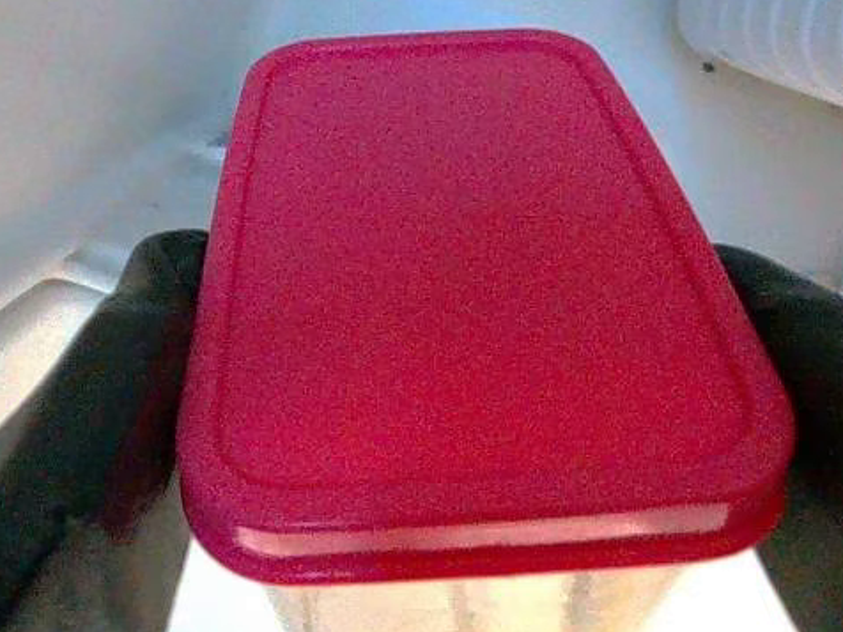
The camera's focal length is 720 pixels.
[INFO] width of the dark red lid in scene: 2 in
